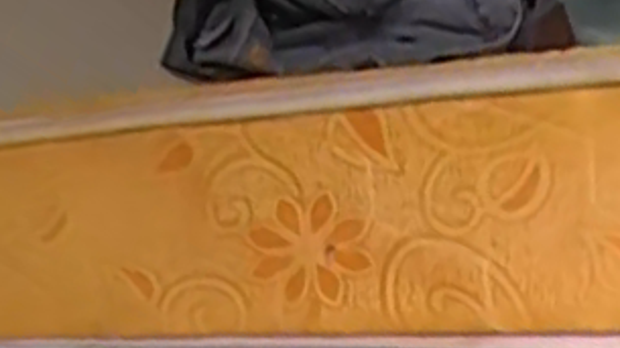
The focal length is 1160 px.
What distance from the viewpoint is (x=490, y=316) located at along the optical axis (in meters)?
0.754

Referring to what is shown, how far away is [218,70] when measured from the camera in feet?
3.205

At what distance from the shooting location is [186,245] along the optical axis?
2.797 feet

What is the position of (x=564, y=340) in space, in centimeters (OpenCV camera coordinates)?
(16.3, 10.7, 73.5)

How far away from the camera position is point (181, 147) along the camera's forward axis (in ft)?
2.780

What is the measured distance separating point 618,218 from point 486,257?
91mm

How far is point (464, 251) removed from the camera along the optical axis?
29.86 inches

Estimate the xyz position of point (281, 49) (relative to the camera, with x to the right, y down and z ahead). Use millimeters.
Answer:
(-23, -103, 964)

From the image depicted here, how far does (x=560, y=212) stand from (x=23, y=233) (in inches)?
17.01

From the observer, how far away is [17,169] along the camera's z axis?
920 mm

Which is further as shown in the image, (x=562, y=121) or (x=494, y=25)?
(x=494, y=25)

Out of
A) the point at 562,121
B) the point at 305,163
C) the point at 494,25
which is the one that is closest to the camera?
the point at 562,121

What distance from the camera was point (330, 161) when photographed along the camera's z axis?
2.628 feet

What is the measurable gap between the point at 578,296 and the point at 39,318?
0.447 meters

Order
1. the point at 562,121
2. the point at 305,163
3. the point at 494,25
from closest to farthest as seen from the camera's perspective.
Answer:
the point at 562,121, the point at 305,163, the point at 494,25

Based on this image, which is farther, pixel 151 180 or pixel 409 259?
pixel 151 180

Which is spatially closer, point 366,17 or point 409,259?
point 409,259

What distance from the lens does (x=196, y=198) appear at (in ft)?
2.770

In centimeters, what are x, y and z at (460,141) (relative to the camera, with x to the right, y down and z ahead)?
(9.9, -2.1, 75.5)

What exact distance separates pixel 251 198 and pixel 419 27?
0.215m

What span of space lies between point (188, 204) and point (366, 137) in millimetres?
147

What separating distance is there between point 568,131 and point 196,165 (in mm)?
271

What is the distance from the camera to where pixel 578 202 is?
72.5 cm
